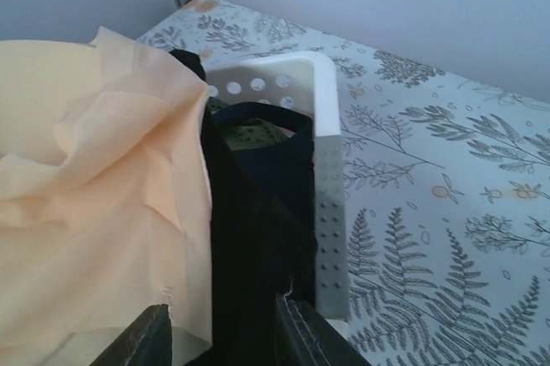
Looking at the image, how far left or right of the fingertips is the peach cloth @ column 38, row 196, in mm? Left: 66 mm
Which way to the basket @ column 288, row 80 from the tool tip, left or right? Right
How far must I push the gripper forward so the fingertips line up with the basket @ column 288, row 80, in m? 0.143 m
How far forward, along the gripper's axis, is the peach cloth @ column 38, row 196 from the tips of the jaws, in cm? 3.9 cm
